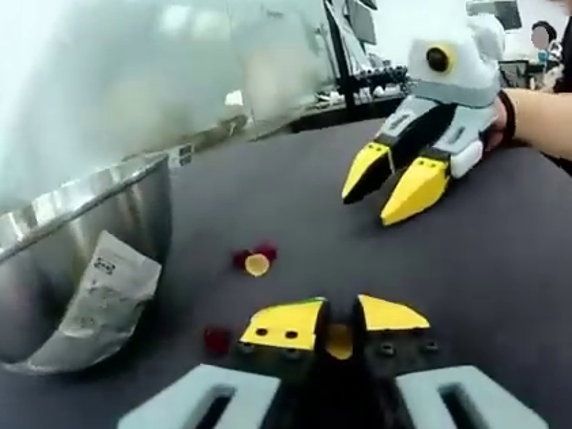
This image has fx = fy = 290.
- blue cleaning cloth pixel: not visible
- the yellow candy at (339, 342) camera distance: 10.9 centimetres
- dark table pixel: (538, 285)
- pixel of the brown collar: not in frame
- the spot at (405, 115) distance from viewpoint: 22.4 centimetres
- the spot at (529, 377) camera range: 5.9 centimetres
